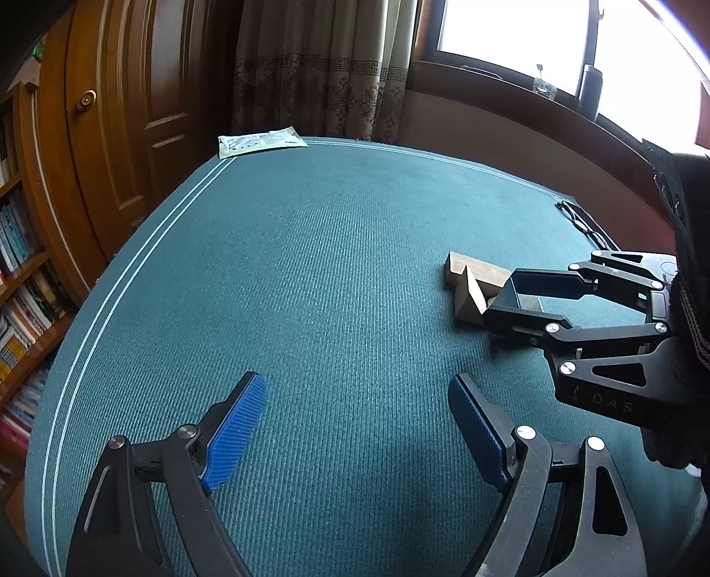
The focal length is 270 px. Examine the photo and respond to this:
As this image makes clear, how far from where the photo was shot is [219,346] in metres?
0.145

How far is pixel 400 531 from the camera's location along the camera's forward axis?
0.090 metres

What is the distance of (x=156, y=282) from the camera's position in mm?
170

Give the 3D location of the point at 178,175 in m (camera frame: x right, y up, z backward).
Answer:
(-0.680, 0.483, -0.804)

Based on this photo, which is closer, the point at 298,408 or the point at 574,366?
the point at 574,366

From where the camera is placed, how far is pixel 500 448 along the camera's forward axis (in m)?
0.065

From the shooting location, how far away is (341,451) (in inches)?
4.57

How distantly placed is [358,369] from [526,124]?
819mm

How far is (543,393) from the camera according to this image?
0.146m

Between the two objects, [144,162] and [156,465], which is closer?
[156,465]

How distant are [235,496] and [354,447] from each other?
2.47 inches

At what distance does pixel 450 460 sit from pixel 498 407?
0.054 meters

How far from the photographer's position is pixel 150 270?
176 millimetres

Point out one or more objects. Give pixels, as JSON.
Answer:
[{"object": "brown block", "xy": [477, 273]}]

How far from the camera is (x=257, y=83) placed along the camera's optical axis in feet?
2.144

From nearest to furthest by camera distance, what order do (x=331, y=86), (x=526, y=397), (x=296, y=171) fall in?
(x=526, y=397) < (x=296, y=171) < (x=331, y=86)

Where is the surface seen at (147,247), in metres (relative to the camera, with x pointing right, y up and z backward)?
(-0.189, 0.048, -0.193)

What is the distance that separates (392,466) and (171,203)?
325mm
